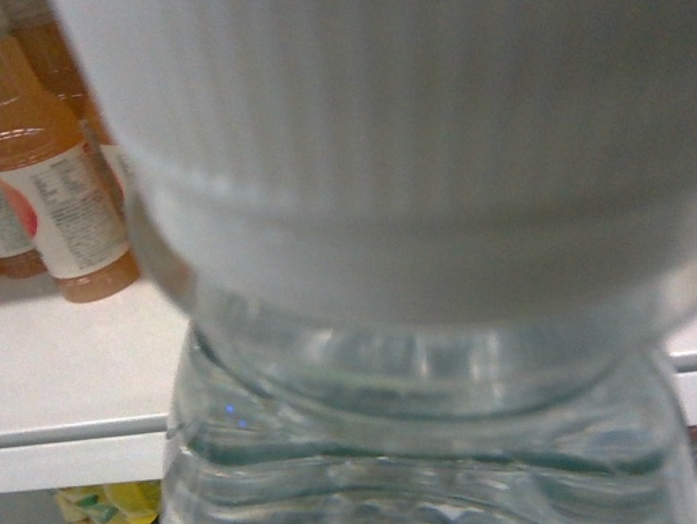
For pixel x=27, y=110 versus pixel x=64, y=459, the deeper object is pixel x=27, y=110.
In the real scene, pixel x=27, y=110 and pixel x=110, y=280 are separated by twelve centimetres, point to point.
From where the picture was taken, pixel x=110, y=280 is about thirty-nine centimetres away.
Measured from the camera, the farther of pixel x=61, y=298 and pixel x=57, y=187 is pixel x=61, y=298.
